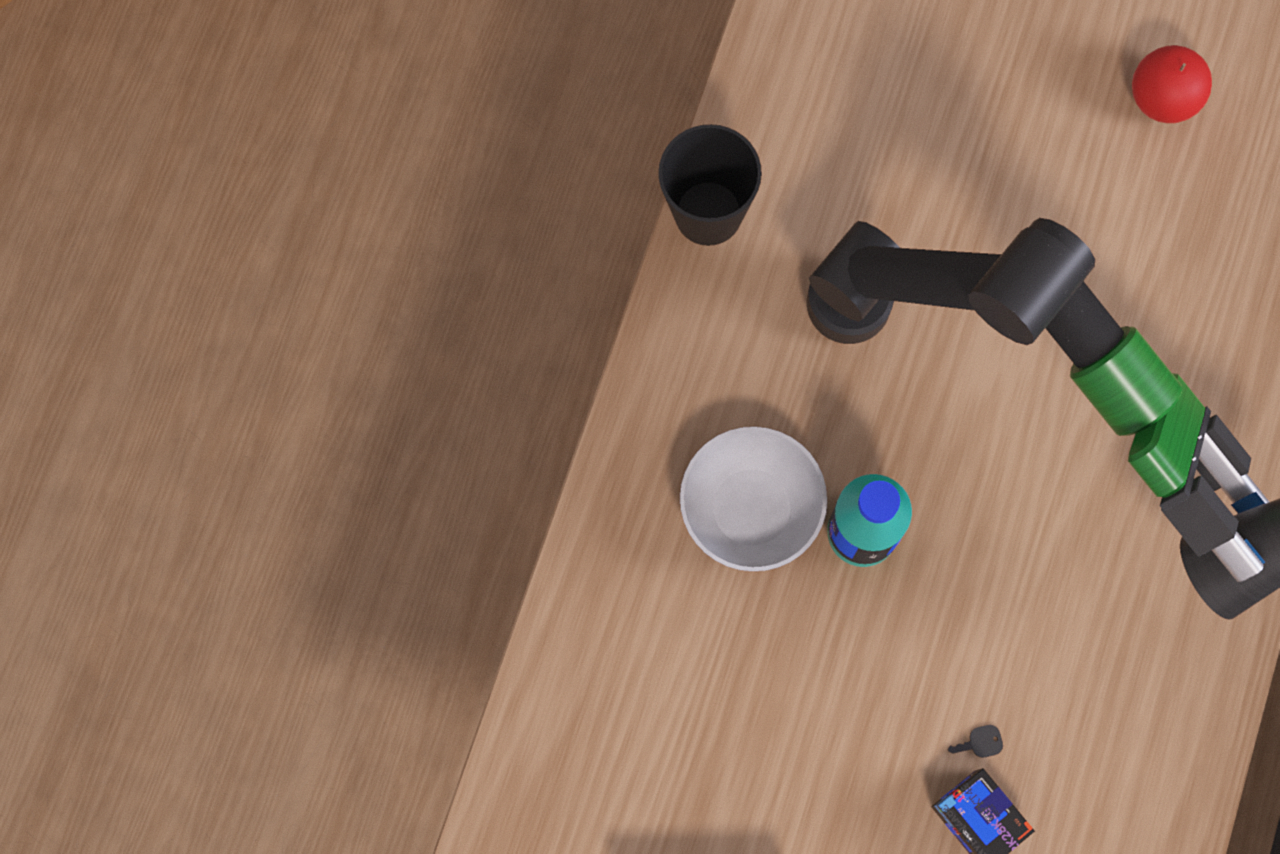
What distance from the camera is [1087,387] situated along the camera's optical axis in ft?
4.32

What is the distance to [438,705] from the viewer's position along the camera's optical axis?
2.13 metres

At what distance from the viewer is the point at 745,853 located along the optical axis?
146.0 centimetres

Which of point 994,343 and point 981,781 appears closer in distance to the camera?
point 981,781

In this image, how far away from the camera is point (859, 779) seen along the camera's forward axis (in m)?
1.47

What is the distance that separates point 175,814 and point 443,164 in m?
0.83

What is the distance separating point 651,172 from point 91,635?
856 mm

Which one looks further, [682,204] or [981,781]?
[682,204]

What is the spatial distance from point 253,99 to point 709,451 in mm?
1051

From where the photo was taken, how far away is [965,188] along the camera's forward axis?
1578 mm

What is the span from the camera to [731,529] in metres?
1.51

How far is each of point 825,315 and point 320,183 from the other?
949 mm

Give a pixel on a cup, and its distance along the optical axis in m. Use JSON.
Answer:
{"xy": [709, 181], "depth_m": 1.578}

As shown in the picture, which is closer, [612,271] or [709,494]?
[709,494]

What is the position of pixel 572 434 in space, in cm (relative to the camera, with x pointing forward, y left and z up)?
(219.6, 7.9, -0.9)

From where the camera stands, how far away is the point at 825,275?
144.5 centimetres

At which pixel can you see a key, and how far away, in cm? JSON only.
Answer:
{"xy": [981, 742], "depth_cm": 147.1}

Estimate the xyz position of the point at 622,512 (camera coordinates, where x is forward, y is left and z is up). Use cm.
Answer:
(152.3, 1.4, -7.0)

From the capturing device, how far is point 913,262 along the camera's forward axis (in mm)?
1354
